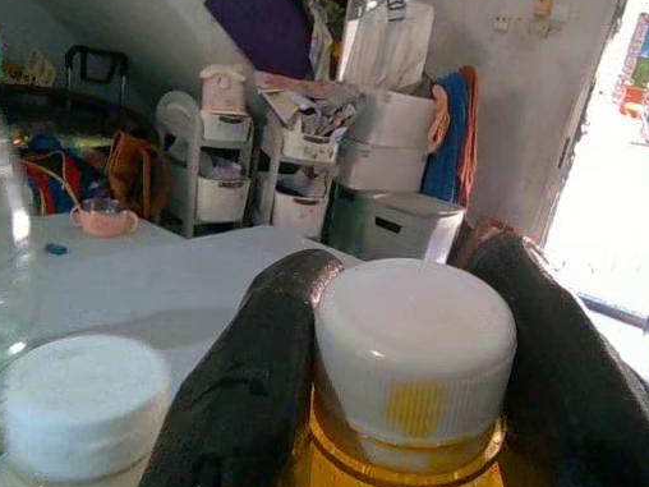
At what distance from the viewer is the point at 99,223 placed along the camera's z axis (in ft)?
4.055

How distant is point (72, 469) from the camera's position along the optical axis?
0.112 m

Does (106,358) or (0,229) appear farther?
(0,229)

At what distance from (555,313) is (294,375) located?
0.035 metres

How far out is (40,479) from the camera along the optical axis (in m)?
0.115

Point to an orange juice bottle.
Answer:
[399,477]

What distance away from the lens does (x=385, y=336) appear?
0.066 metres

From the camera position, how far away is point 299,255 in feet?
0.302

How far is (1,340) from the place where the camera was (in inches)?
7.39

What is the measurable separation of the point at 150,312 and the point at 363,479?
0.431m

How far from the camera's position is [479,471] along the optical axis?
0.071 metres

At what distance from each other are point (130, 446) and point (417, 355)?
0.079 m

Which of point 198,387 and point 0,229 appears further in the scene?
point 0,229

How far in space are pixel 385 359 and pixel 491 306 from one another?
0.75 inches

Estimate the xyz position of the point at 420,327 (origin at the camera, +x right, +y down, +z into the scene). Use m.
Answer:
(0.013, 0.011, 0.067)

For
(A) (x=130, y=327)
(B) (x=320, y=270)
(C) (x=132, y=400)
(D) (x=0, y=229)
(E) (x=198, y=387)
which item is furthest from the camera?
(A) (x=130, y=327)

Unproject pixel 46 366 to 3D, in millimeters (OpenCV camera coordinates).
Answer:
(-64, 28, 123)

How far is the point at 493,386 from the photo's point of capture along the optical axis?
6.4 cm
